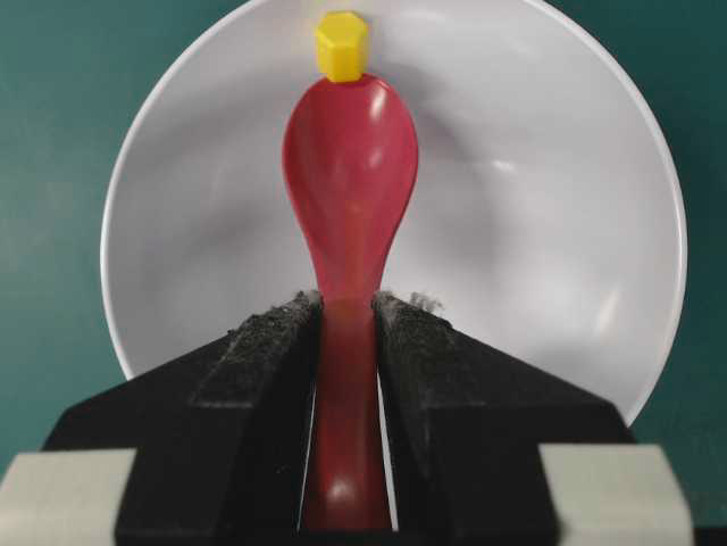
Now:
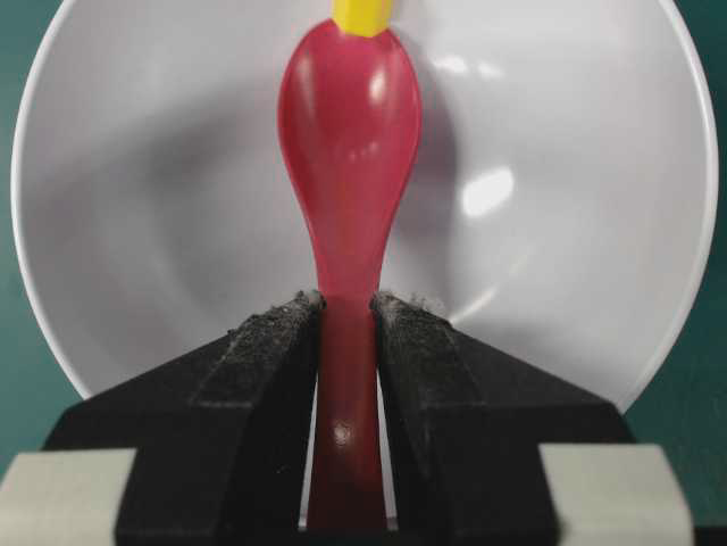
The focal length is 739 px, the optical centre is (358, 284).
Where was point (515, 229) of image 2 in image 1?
[523, 279]
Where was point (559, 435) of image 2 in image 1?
on the gripper
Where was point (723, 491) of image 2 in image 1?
[698, 519]
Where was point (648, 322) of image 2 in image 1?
[631, 369]
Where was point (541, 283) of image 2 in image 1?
[544, 329]
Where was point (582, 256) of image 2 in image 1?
[580, 308]
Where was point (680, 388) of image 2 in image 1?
[664, 425]
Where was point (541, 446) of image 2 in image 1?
on the gripper
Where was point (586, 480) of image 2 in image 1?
on the gripper
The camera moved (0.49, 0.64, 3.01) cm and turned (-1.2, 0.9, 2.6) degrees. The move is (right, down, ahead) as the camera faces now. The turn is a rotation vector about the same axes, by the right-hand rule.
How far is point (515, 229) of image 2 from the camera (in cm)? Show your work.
Match in image 1: (523, 279)
Lens distortion: small
With the camera's turn undone = (523, 279) rotated by (1.2, -0.9, -2.6) degrees = (510, 256)
Shift in y = 256 − 229 = 27 px
Pixels from centre = 256 − 284 = -28 px
Depth = (focal length × move down − pixels from centre × move ahead) / shift = (739 × 0.64 − (-28) × 3.01) / 27 = (472.96 − (-84.28)) / 27 = 557.24 / 27 = 20.6 cm
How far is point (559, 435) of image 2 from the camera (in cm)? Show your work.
Match in image 1: it moves with the camera, so can't triangulate
Depth by eye ≈ 8.2 cm
